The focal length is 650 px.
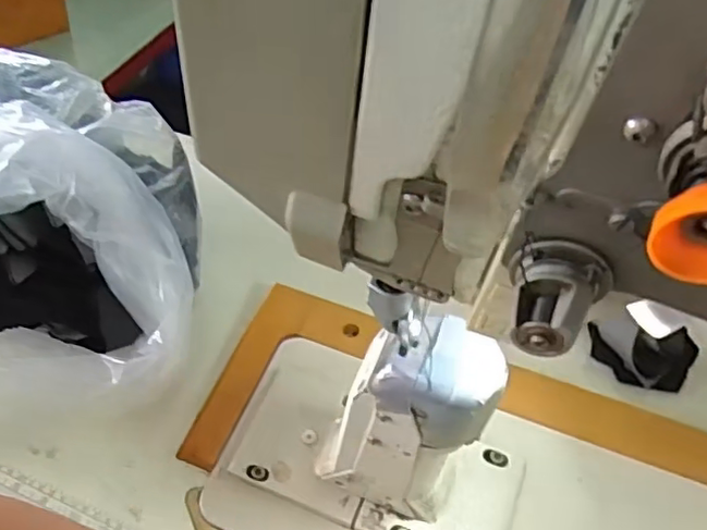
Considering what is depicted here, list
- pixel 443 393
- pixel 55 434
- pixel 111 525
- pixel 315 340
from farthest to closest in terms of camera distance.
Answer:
pixel 315 340, pixel 55 434, pixel 111 525, pixel 443 393

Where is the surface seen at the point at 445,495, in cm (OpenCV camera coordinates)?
(6.3, 16.7, 46.7)

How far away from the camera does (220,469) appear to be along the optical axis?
469 mm

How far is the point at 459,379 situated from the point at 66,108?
1.358 ft

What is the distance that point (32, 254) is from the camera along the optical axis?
476 mm

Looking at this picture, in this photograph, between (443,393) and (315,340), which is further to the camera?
(315,340)

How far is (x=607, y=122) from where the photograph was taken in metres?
0.183

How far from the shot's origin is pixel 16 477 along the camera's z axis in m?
0.446

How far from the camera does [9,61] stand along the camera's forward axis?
568 millimetres

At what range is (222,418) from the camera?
496 millimetres

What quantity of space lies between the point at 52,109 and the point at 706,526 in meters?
0.589

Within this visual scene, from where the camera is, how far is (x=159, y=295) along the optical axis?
458 millimetres

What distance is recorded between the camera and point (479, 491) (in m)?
0.475

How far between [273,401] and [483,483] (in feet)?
0.551

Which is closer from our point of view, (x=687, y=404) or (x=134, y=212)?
(x=134, y=212)

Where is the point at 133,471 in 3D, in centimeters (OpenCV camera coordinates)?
(-17.1, 16.0, 46.9)

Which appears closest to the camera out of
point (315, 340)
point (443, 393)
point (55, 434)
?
point (443, 393)

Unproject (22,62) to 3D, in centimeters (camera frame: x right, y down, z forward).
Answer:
(-29.7, -17.9, 57.0)

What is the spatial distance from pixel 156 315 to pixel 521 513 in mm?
298

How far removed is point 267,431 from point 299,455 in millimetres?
33

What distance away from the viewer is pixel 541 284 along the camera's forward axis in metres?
0.211

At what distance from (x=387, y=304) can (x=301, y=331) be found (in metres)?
0.259
